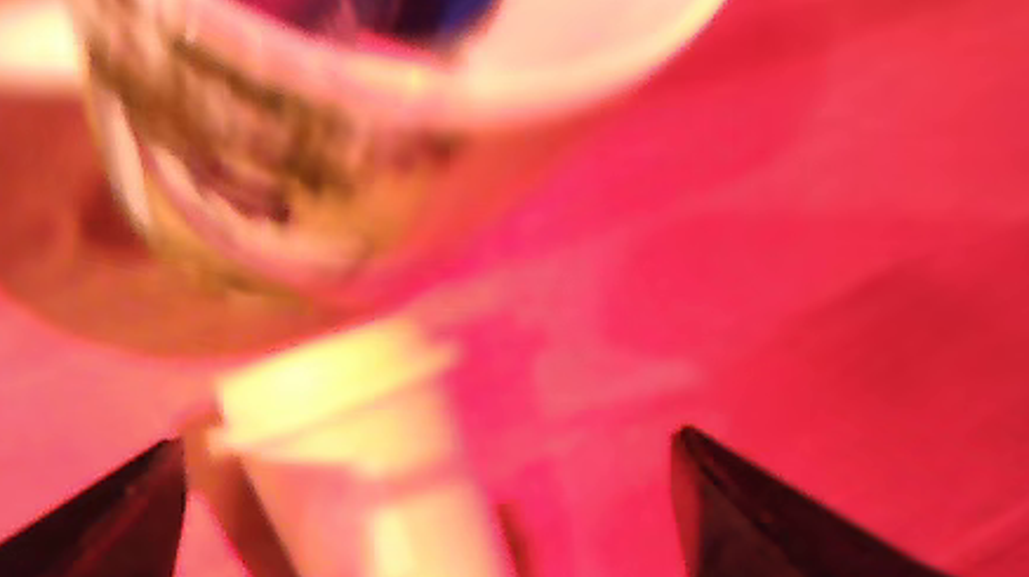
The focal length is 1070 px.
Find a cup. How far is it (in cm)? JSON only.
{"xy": [340, 427], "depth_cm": 13.7}
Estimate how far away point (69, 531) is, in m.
0.11
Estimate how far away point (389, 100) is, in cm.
9.9
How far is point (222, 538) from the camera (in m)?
0.15
